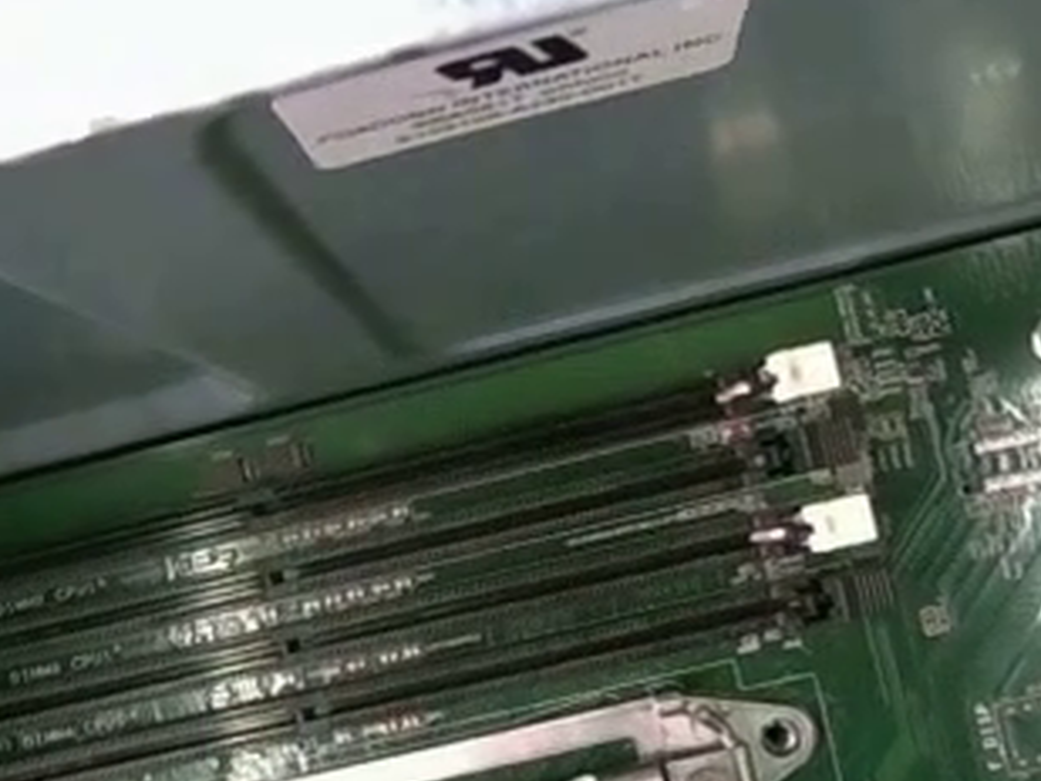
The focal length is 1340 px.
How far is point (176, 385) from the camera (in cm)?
17.3
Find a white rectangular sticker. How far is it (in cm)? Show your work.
Pixel: (672, 38)
Edge pixels: (295, 134), (741, 18)
Apparent size = √((741 − 295)² + (134 − 18)²) = 461 px
True size ≈ 3.0 cm
Distance from the camera = focal length × true size ÷ apparent size = 1340 × 3.0 ÷ 461 = 8.7 cm
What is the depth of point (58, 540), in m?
0.202
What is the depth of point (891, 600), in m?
0.192
